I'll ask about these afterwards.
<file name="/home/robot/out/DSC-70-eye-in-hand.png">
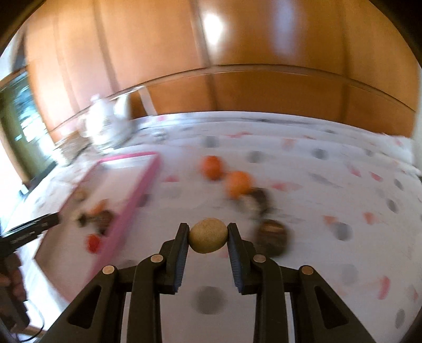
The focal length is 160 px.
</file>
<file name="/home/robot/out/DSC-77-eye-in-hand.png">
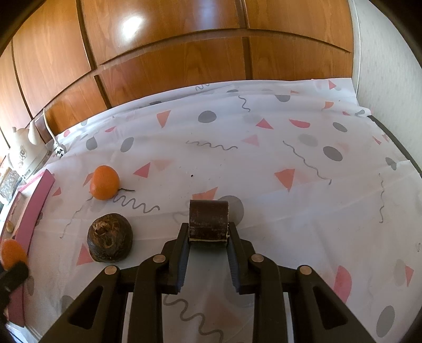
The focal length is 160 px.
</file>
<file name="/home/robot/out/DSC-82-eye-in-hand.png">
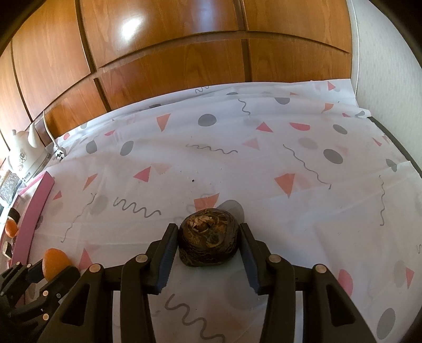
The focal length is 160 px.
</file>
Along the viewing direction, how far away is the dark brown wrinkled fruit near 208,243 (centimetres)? 9.8
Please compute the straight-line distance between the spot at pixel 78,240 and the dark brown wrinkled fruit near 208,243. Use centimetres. 14.7
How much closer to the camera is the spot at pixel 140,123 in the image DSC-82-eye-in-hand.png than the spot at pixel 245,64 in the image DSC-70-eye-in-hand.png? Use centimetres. 8.2
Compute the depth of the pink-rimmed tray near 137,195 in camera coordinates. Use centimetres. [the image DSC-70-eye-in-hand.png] 23.4
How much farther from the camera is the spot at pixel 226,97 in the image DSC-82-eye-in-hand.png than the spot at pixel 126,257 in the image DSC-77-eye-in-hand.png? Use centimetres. 17.6
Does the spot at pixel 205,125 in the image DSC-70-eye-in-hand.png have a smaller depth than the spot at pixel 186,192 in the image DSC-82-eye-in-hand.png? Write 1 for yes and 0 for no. 0
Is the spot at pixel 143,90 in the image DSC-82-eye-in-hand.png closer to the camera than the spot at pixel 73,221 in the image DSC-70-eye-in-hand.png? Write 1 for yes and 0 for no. 0
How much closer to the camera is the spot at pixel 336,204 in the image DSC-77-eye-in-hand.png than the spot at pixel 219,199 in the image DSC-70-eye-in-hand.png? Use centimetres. 11.7
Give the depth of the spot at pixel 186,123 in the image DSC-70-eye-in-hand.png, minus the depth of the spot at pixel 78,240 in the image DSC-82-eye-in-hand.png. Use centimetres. 32.1
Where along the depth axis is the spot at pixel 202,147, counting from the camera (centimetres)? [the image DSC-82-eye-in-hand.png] 20.3
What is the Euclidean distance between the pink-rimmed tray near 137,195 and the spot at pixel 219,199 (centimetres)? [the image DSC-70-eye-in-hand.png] 12.5
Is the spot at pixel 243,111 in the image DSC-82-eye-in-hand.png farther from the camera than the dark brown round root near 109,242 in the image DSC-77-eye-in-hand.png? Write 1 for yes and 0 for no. 1
